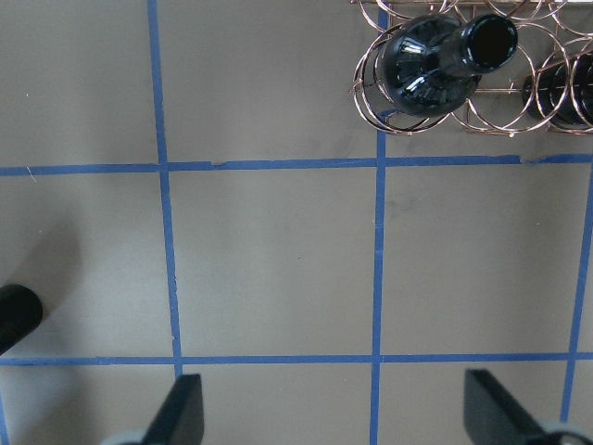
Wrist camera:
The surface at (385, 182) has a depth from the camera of 47.7 cm.
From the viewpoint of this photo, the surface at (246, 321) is 51.5 cm away.
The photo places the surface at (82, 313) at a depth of 51.9 cm.
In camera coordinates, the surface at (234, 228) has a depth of 49.2 cm.
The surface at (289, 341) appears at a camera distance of 52.0 cm.
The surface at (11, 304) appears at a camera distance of 47.6 cm.
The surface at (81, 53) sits 45.6 cm from the camera.
